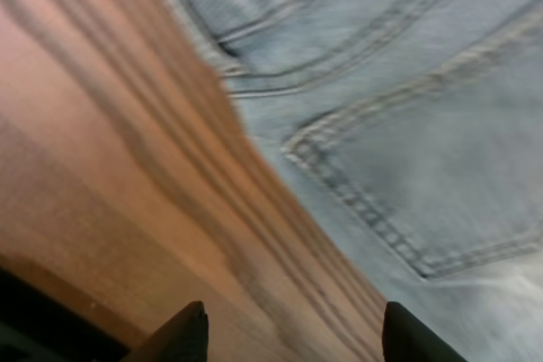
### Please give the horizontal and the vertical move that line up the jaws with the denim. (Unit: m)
right 0.066, up 0.035

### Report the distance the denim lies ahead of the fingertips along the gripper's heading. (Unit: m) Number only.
0.091

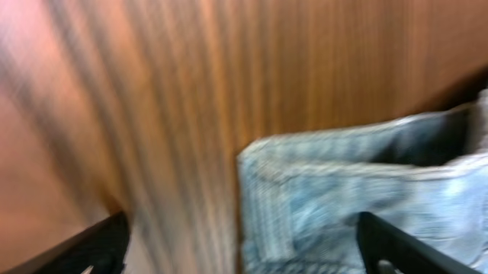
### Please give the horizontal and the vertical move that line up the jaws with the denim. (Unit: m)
right 0.053, up 0.011

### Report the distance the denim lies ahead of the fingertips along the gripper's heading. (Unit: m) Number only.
0.032

